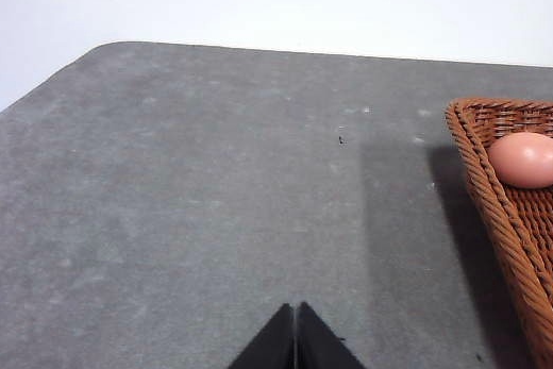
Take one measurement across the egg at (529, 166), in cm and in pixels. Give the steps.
Actual size ≈ 4.4 cm
Endpoints: (529, 132), (529, 187)
Apparent size = 187 − 132 = 55 px
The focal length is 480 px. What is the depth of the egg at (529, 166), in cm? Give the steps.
Depth = focal length × actual size / apparent size = 480 × 4.4 / 55 = 38.4 cm
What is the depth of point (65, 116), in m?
0.488
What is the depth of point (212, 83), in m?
0.592
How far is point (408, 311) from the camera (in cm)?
28.5
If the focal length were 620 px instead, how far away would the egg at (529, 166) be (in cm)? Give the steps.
Depth = focal length × actual size / apparent size = 620 × 4.4 / 55 = 49.6 cm
